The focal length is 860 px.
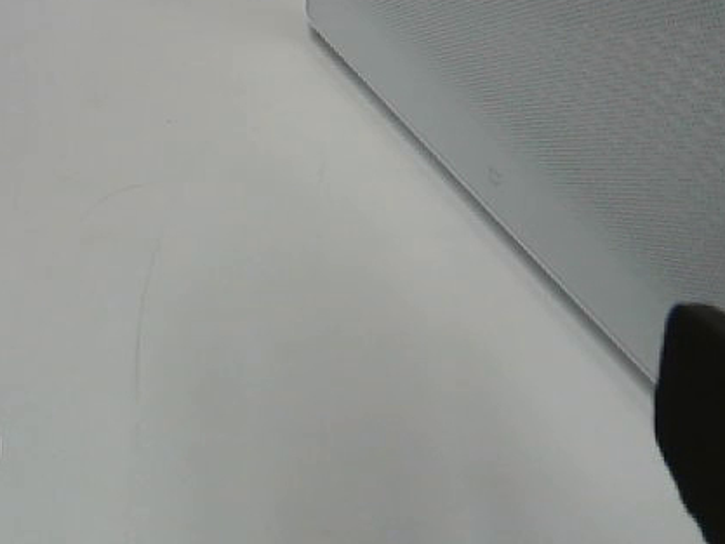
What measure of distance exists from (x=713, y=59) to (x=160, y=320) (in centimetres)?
26.4

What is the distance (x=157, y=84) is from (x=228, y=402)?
21.1cm

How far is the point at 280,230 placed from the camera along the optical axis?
0.448 metres

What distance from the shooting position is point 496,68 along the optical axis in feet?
1.282

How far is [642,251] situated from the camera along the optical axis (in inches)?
14.48

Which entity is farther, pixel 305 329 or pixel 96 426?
pixel 305 329

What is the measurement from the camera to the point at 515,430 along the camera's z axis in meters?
0.398

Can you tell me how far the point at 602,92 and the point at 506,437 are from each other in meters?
0.157

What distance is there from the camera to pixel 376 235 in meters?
0.452

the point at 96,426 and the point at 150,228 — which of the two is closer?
the point at 96,426

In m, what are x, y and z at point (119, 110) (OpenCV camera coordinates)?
(-0.141, -0.093, 0.486)

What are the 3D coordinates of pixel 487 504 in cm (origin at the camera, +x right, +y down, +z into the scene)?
(5.2, 9.7, 37.8)

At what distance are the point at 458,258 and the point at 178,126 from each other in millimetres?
176

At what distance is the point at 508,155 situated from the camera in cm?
41.6

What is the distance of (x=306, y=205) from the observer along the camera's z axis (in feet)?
1.504

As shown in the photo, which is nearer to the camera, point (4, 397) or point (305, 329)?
point (4, 397)

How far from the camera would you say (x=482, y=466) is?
38.7 cm

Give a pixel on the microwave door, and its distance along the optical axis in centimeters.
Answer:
(609, 68), 33.3 centimeters
